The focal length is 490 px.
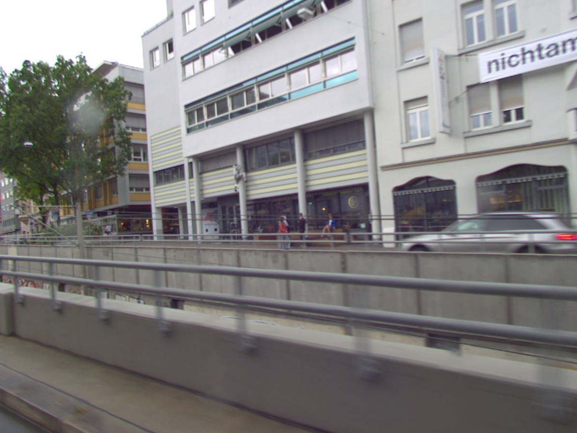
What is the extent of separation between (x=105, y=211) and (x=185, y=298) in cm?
4336

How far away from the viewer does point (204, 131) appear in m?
32.3

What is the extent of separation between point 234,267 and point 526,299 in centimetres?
839

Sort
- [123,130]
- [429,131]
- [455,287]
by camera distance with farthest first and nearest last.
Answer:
1. [123,130]
2. [429,131]
3. [455,287]

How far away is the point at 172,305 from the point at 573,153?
16.0 metres

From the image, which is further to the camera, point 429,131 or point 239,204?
point 239,204

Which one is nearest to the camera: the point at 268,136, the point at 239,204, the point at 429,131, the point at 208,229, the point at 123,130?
the point at 429,131

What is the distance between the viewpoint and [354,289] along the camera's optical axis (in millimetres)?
12425

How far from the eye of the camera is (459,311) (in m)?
10.7

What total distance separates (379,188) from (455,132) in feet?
17.5

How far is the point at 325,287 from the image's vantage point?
13000mm

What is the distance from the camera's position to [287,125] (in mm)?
27171

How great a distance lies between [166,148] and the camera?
127 feet

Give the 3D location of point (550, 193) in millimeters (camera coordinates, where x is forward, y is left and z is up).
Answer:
(19533, -10301, 876)

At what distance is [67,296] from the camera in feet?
76.5

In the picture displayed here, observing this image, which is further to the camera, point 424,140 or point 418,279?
point 424,140

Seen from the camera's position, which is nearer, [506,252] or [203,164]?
[506,252]

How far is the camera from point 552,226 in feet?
38.5

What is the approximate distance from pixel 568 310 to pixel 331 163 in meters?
17.9

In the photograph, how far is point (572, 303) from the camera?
9.37 metres

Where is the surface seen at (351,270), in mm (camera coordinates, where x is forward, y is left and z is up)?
(12458, -1607, -1342)

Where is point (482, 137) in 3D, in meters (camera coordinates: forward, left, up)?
(20.93, -8.18, 3.22)

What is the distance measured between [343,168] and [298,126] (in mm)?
3330
